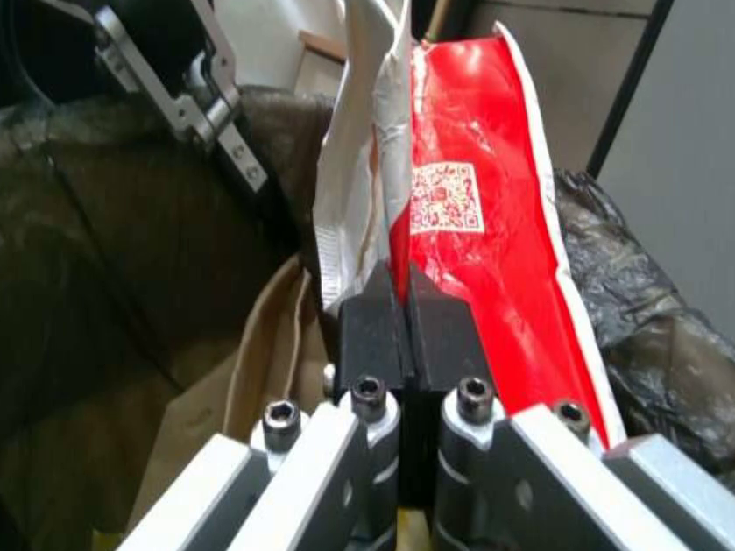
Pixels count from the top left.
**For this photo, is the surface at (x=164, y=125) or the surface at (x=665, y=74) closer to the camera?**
surface at (x=164, y=125)

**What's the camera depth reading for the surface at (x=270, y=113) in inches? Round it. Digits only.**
9

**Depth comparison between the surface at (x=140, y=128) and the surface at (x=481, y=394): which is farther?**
surface at (x=140, y=128)

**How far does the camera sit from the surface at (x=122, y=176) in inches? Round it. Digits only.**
7

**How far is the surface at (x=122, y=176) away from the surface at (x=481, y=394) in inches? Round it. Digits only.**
7

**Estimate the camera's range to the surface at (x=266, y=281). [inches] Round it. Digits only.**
10

